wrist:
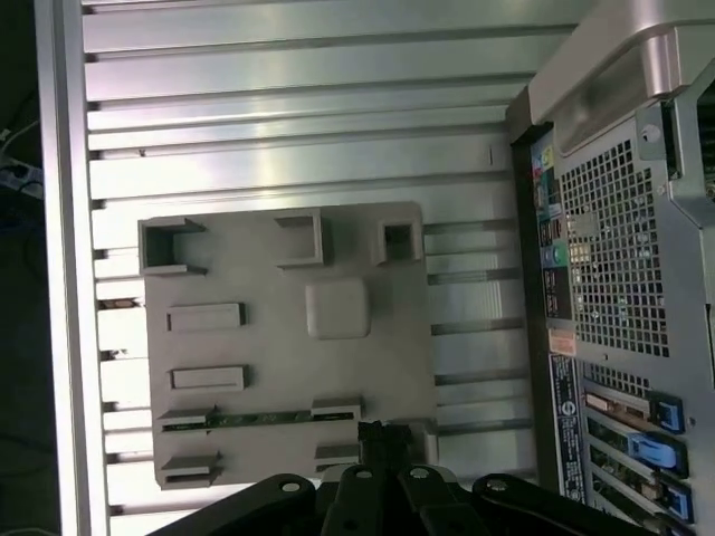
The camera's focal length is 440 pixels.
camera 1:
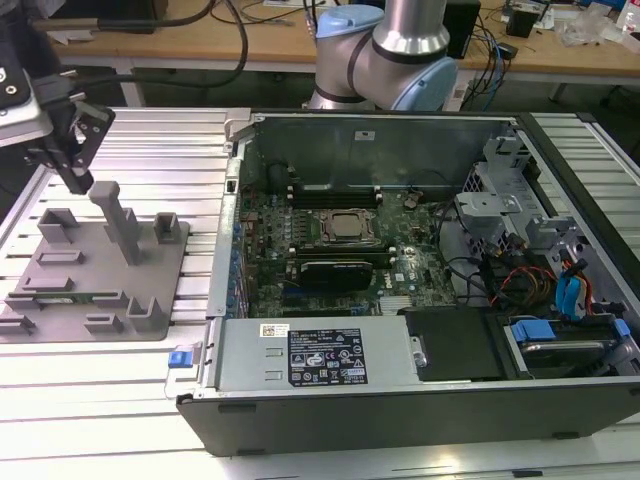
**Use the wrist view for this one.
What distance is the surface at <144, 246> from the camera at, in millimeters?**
303 millimeters.

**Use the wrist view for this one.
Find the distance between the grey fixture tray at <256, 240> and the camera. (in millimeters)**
341 millimeters.

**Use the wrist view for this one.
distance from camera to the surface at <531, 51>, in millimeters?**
358 millimeters.

